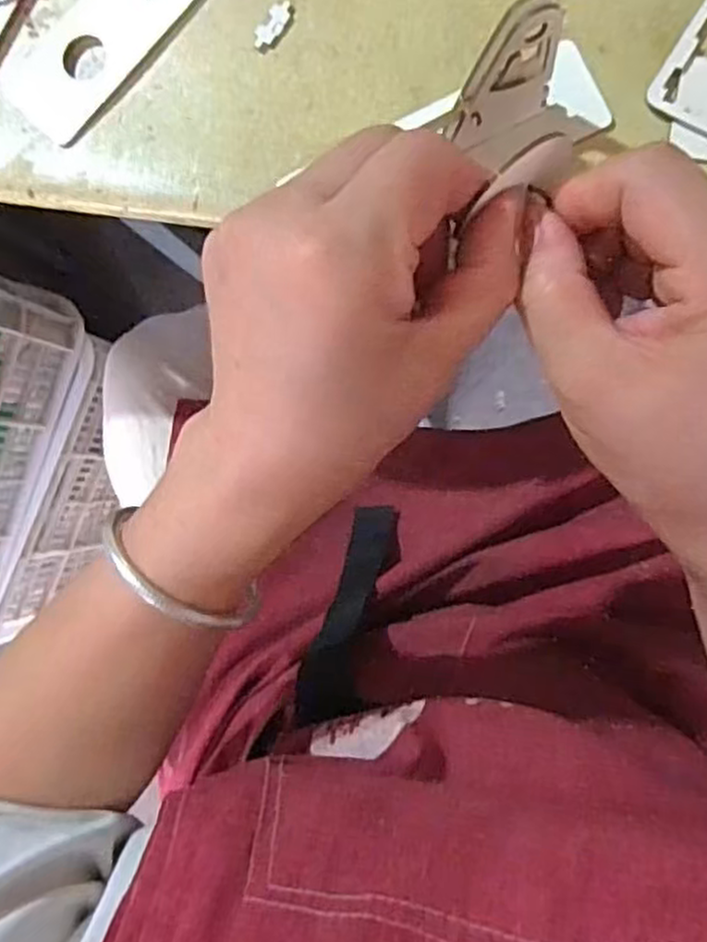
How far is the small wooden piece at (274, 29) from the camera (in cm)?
34.6
